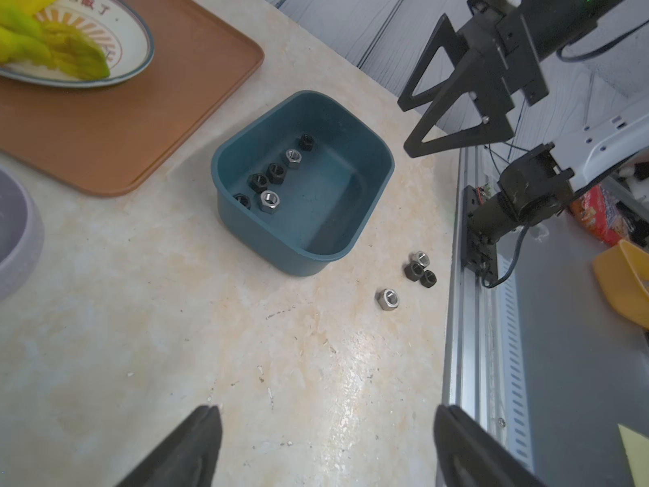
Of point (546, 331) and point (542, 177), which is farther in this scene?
point (546, 331)

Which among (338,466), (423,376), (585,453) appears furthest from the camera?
(585,453)

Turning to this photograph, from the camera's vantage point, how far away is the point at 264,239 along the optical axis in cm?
26.8

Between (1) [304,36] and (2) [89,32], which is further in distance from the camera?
(1) [304,36]

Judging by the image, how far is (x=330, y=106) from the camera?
0.40 m

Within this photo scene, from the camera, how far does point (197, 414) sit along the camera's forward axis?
0.08m

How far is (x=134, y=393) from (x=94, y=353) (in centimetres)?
4.3

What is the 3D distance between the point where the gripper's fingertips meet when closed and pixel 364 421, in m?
0.21

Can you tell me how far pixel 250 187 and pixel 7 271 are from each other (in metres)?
0.22

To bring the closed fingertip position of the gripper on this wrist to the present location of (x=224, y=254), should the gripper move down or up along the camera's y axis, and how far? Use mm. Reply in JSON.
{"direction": "up", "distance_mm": 44}

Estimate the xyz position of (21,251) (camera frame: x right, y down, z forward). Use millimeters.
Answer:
(-191, 5, 168)

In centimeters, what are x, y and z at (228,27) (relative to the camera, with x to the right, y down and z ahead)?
(-16.2, -33.7, 47.1)

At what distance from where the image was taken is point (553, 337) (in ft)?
1.47

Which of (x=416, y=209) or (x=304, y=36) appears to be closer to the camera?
(x=416, y=209)

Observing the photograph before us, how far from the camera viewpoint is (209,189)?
1.037 ft

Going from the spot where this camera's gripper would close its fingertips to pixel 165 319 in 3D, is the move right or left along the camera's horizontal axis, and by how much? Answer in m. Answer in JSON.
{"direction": "left", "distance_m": 0.139}

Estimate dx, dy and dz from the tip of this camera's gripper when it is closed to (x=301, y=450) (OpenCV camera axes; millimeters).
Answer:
(-18, 113, 136)

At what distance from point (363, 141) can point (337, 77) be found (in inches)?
8.85

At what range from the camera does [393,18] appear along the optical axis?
61.8cm

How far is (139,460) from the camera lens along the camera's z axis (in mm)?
185

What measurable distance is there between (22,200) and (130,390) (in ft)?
0.48

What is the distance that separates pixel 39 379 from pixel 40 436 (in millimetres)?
35

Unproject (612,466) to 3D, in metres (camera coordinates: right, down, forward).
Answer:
(0.395, 0.287, 0.365)

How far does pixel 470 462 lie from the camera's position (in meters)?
0.07

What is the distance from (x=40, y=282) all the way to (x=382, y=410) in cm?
32.2

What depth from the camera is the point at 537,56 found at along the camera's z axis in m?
0.20

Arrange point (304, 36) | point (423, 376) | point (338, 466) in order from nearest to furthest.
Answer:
point (338, 466), point (423, 376), point (304, 36)
